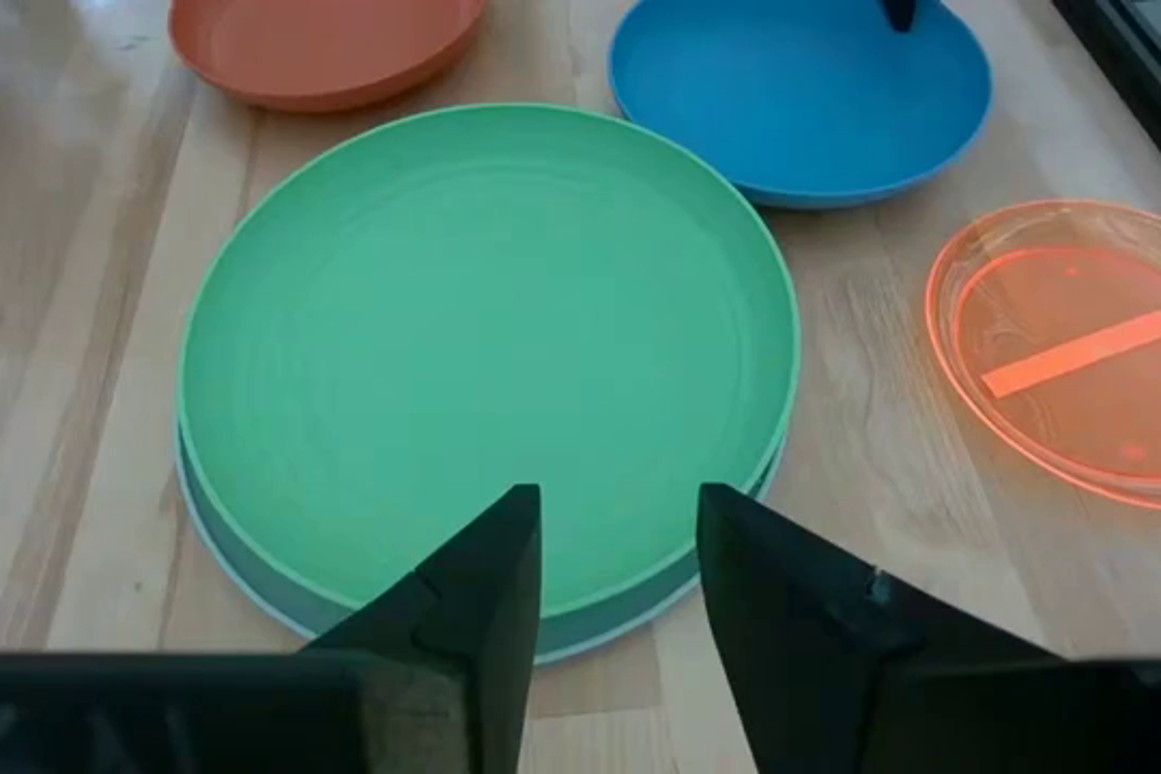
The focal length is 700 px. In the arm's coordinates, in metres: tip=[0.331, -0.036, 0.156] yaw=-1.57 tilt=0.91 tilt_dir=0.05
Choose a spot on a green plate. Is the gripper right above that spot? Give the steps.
Green plate: pixel (495, 314)
Where the gripper would land: (611, 680)
Offset right in the image ≈ -0.046 m
Offset up in the image ≈ 0.153 m
Image right, in the arm's axes = (cos(yaw), sin(yaw)) = (cos(-1.57), sin(-1.57)) = (0.001, -1.000)
Image up, in the arm's axes = (-sin(yaw), cos(yaw)) = (1.000, 0.001)
Move = offset right × image right + offset up × image up = -0.046 × (0.001, -1.000) + 0.153 × (1.000, 0.001) = (0.153, 0.046) m
Goal = tip + move = (0.331, -0.036) + (0.153, 0.046) = (0.484, 0.010) m
Distance to move = √(0.153² + 0.046²) = 0.160 m
Lined up (within 0.02 m)? 0.160 ≥ 0.02, so no
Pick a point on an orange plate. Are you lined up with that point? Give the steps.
Orange plate: pixel (295, 54)
Where the gripper would land: (611, 680)
Offset right in the image ≈ -0.180 m
Offset up in the image ≈ 0.361 m
Image right, in the arm's axes = (cos(yaw), sin(yaw)) = (cos(-1.57), sin(-1.57)) = (0.001, -1.000)
Image up, in the arm's axes = (-sin(yaw), cos(yaw)) = (1.000, 0.001)
Move = offset right × image right + offset up × image up = -0.180 × (0.001, -1.000) + 0.361 × (1.000, 0.001) = (0.361, 0.180) m
Goal = tip + move = (0.331, -0.036) + (0.361, 0.180) = (0.692, 0.144) m
Distance to move = √(0.361² + 0.180²) = 0.403 m
Lined up (within 0.02 m)? 0.403 ≥ 0.02, so no
